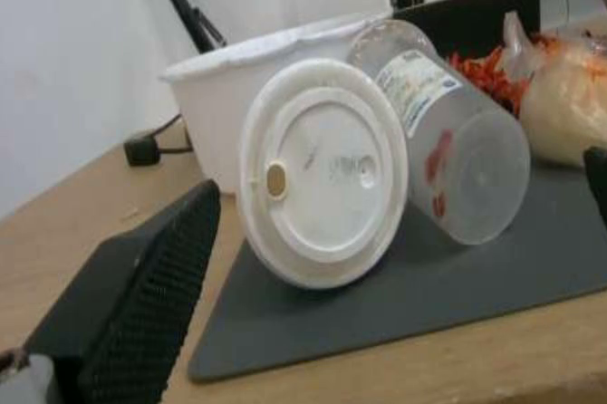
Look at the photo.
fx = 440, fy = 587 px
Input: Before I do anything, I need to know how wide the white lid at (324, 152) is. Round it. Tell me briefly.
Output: 0.08 metres or so.
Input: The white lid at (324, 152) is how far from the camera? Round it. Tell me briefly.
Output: 0.22 metres or so.
